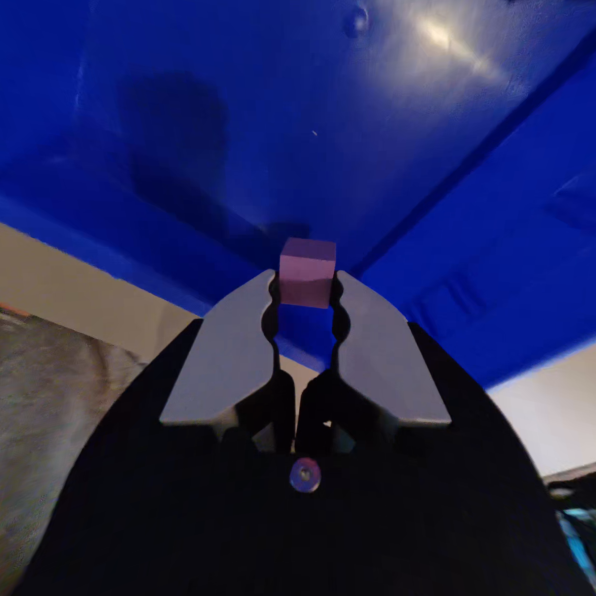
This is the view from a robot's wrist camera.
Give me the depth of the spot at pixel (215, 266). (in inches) approx. 6.6 in
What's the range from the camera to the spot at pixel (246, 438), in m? approx. 0.060 m
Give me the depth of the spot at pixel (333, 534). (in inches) approx. 1.7 in
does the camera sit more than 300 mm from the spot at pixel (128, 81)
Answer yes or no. no
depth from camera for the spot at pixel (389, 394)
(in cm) approx. 6.9 cm
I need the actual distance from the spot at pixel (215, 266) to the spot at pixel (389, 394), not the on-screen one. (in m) approx. 0.131 m
